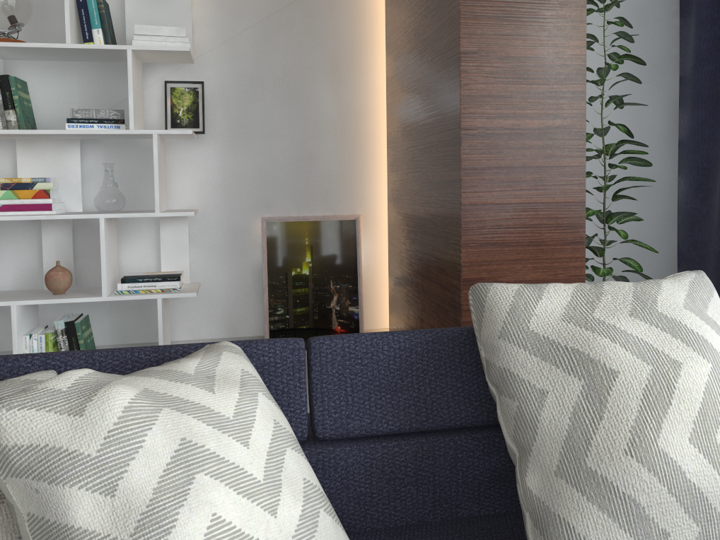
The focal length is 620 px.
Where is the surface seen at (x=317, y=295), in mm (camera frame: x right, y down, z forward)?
(-211, 128, 3160)

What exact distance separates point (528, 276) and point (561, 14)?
2.93 feet

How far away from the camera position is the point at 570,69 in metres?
2.08

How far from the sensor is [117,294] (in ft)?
9.04

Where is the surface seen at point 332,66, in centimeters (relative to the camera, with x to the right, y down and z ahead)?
(-14, -102, 306)

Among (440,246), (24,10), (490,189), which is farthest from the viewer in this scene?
(24,10)

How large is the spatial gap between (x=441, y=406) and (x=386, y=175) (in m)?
2.22

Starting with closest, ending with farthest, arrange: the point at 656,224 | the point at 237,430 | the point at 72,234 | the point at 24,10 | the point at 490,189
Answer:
the point at 237,430 → the point at 490,189 → the point at 24,10 → the point at 72,234 → the point at 656,224

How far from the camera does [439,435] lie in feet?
3.53

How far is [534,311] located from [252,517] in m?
0.52

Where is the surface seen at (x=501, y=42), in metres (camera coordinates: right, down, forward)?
(0.47, -0.76, 2.02)

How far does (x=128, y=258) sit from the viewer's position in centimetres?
300

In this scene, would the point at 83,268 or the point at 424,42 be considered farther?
the point at 83,268

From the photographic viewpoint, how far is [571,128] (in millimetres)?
2106

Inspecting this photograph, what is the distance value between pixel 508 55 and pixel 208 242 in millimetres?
1713

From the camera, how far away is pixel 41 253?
2924mm

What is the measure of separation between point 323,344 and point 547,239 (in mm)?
1312

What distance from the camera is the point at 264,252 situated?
3.09 m

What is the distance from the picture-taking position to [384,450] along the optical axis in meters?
1.05

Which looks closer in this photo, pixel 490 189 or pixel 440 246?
pixel 490 189

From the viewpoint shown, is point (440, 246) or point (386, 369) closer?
point (386, 369)

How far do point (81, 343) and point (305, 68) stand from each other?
1652 millimetres

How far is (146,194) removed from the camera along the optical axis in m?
2.98
